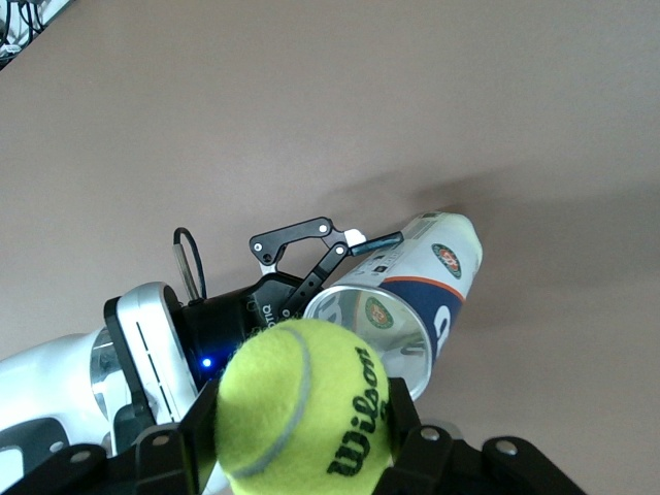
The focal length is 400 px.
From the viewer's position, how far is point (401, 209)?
404 millimetres

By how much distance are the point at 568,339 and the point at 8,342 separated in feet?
3.341

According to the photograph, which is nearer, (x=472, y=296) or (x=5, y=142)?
(x=472, y=296)

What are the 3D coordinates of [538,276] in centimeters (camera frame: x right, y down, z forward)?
(18.9, 2.5, 36.4)

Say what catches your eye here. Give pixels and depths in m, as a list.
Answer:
- fuzzy yellow-green tennis ball (301, 414): 0.123 m

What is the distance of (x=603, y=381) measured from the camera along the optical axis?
36.6 centimetres

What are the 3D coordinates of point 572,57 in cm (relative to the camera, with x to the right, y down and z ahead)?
(18.6, -14.8, 30.5)

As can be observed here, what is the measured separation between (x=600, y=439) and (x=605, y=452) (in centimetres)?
1.4

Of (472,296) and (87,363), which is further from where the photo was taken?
(472,296)

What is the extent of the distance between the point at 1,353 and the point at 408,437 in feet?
3.471

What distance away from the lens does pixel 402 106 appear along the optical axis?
374 millimetres

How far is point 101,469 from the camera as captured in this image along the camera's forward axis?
10.3 cm

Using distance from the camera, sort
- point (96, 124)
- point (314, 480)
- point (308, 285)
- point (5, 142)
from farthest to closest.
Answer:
point (5, 142), point (96, 124), point (308, 285), point (314, 480)

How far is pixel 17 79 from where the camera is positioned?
62.1 centimetres

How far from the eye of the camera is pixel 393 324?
251mm

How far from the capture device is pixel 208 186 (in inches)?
20.15

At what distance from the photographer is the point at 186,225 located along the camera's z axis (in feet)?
1.810

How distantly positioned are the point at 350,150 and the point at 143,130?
30.5 centimetres
